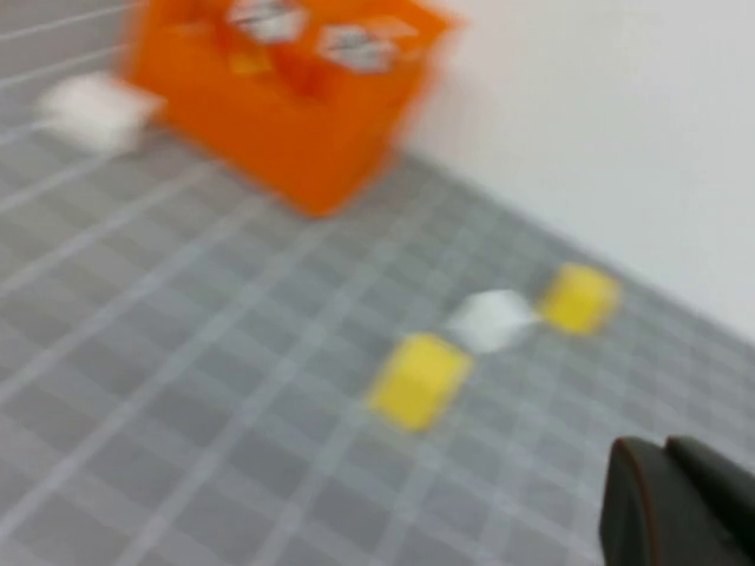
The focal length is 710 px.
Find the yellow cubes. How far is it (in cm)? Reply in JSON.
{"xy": [420, 379], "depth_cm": 39.6}
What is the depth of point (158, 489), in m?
0.326
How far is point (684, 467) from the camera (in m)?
0.102
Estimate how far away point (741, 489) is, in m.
0.096
